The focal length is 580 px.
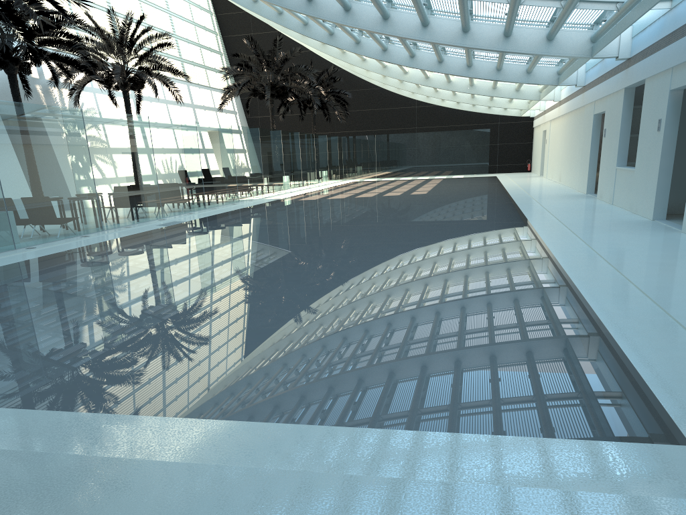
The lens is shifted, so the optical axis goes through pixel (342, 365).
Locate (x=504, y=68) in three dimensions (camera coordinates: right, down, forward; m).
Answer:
(5.24, -9.69, 19.00)

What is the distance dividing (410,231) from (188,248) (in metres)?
4.26

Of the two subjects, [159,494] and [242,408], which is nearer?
[159,494]

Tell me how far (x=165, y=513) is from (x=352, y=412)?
1.33m

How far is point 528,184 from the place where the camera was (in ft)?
79.2

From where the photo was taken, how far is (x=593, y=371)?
12.9 feet

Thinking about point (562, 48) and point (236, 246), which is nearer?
point (236, 246)

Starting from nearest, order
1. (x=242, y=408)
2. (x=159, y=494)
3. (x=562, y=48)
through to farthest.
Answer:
(x=159, y=494) < (x=242, y=408) < (x=562, y=48)

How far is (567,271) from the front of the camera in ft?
23.4

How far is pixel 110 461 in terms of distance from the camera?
2937 mm

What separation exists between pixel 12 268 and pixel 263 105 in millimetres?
33737

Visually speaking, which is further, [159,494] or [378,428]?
[378,428]

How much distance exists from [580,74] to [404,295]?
16419mm

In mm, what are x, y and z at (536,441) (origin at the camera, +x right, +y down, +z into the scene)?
(999, 389, 3020)

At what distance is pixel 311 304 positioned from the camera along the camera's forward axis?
609 centimetres

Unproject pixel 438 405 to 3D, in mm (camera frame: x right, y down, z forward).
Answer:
(575, 235, 3520)

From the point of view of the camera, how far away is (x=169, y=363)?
14.8 ft

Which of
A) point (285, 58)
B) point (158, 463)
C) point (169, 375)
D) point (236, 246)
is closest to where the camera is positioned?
point (158, 463)

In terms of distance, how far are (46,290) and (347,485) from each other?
6.36 m

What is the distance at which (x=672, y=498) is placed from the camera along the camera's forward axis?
241 cm

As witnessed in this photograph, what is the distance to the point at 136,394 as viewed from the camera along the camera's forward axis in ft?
12.8

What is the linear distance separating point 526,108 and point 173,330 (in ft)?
98.0

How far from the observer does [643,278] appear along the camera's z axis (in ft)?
20.9
